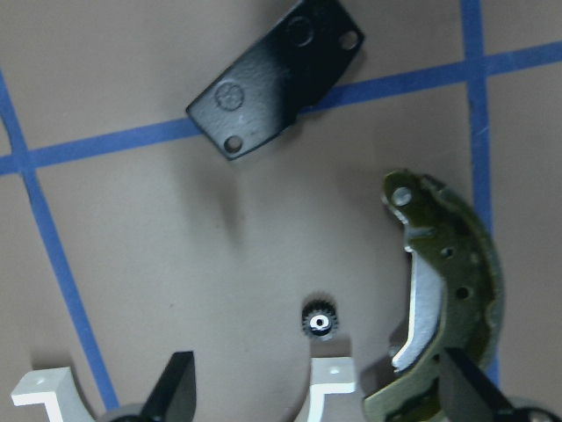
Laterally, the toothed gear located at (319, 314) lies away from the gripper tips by 8 mm to the right.
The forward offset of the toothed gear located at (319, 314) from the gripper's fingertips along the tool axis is 74 mm.
